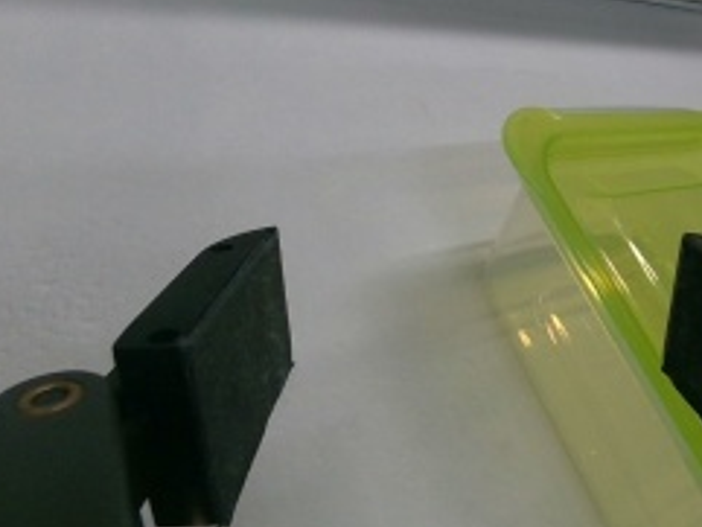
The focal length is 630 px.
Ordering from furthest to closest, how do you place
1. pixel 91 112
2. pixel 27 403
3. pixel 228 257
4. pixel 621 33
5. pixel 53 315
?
1. pixel 621 33
2. pixel 91 112
3. pixel 53 315
4. pixel 228 257
5. pixel 27 403

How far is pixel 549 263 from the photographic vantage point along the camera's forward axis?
20.4cm

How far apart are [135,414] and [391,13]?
0.221m

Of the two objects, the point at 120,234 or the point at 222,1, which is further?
the point at 222,1

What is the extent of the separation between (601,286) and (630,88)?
203mm

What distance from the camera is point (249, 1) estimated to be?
228 mm

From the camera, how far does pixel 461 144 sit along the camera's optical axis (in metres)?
0.226

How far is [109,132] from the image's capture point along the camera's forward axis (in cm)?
17.6

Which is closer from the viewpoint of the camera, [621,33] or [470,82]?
[470,82]

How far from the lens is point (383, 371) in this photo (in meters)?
0.162

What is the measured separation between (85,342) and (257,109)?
0.091 meters

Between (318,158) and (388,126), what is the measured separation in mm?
34

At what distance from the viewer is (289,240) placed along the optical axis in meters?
0.176

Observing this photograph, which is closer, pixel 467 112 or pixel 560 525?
pixel 560 525

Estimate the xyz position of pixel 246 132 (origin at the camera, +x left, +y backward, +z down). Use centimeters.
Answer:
(3.0, -19.3, -3.8)

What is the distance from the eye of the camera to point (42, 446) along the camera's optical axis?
0.217 ft

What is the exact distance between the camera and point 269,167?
0.188 m

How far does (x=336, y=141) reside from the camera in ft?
0.671

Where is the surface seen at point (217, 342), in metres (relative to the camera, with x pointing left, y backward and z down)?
(0.016, -0.079, 0.010)

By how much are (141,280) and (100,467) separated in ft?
0.314

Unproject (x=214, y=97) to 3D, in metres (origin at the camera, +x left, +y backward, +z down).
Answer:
(0.039, -0.196, -0.049)

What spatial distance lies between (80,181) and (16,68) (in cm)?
3.9

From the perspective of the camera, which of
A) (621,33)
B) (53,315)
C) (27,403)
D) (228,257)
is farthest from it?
(621,33)
